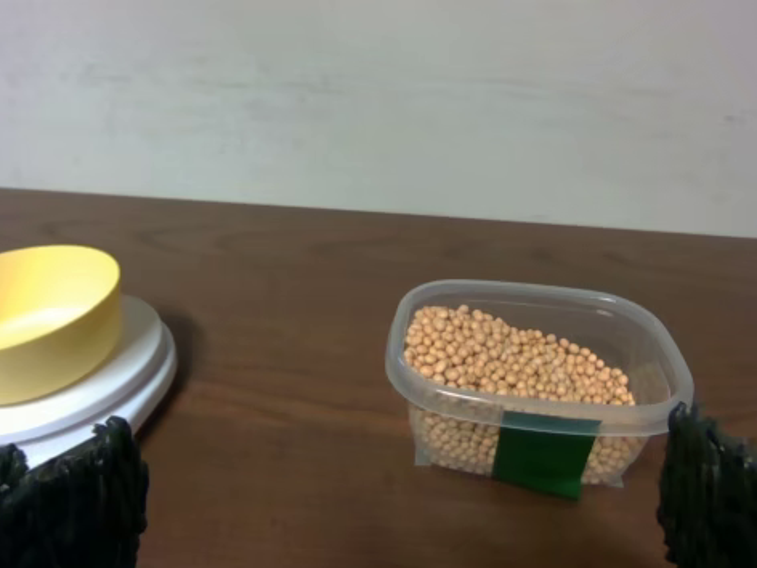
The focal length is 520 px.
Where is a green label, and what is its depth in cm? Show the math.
Location: (538, 458)
Opposite edges: (497, 444), (586, 460)
Size in pixels = √((586 - 497)² + (460 - 444)²) = 90 px
Real size ≈ 4.5 cm
Distance = focal length × real size / size in pixels = 520 × 4.5 / 90 = 26.0 cm
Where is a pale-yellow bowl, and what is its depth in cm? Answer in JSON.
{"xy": [4, 328], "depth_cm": 32.2}
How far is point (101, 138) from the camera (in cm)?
61.2
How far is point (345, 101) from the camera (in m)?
0.554
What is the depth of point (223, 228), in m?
0.577
